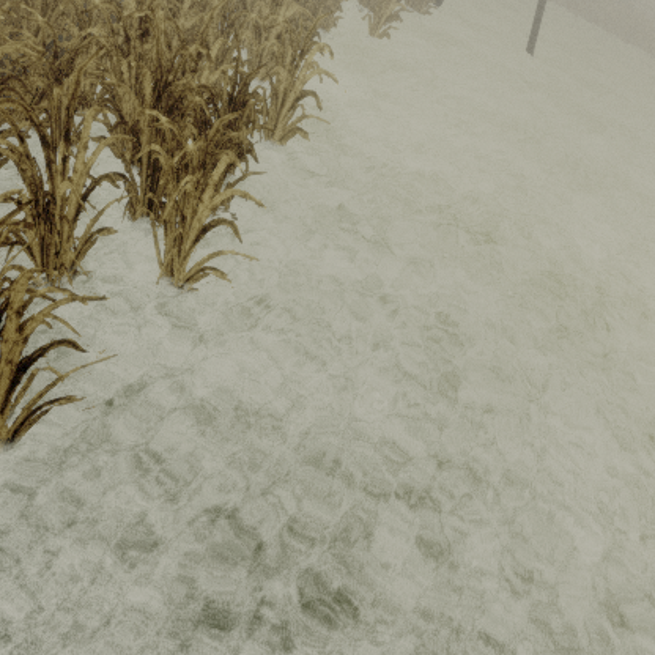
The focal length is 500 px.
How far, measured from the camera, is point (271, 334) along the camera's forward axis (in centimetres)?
457

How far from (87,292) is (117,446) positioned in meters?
1.43

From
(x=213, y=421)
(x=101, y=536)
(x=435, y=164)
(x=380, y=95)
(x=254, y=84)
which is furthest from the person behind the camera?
(x=380, y=95)

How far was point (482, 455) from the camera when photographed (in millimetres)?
4469

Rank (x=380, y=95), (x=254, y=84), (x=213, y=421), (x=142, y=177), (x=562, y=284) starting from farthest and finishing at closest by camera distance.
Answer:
1. (x=380, y=95)
2. (x=254, y=84)
3. (x=562, y=284)
4. (x=142, y=177)
5. (x=213, y=421)

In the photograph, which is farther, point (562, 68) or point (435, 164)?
point (562, 68)

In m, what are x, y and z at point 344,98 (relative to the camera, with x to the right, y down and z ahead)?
(0.31, -4.28, 9.13)

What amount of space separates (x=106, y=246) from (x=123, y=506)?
2.42 m

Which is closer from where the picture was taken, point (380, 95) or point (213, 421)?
point (213, 421)

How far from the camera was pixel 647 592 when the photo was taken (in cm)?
410

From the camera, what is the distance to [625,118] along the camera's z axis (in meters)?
17.2

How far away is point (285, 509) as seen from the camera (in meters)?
3.53

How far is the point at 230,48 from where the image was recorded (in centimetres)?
625

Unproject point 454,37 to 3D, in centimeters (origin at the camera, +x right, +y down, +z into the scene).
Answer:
(442, -1015, 1686)

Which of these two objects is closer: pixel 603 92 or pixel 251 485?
pixel 251 485

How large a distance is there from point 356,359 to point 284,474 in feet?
4.58

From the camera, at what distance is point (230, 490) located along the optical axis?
11.5 ft

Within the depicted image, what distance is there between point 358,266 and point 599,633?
3893 mm

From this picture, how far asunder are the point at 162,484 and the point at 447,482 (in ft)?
7.24

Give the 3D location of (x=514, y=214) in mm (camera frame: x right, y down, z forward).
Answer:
(3140, -1908, 8261)

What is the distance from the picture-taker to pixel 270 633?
3012 millimetres

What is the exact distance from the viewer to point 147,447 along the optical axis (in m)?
3.49

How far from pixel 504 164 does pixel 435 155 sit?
1.88m
